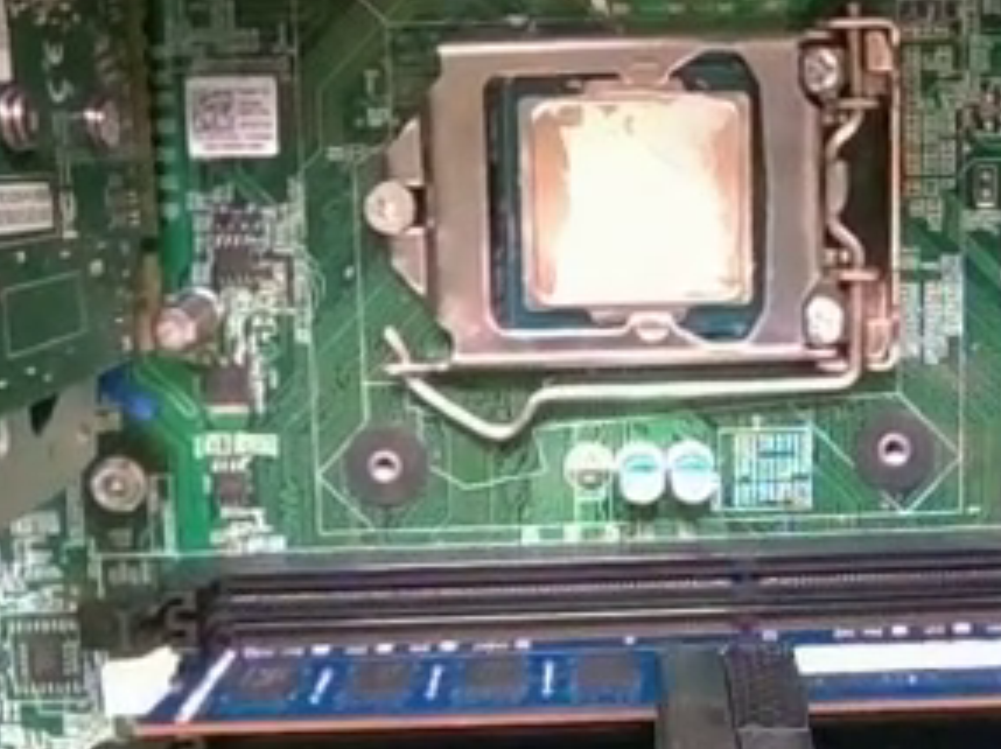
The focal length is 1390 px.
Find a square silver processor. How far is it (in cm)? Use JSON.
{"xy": [631, 169], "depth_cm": 19.5}
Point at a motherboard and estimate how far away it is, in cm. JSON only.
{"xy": [257, 26], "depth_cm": 19.6}
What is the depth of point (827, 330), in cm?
20.2
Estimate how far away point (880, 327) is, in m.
0.200
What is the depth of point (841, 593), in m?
0.201
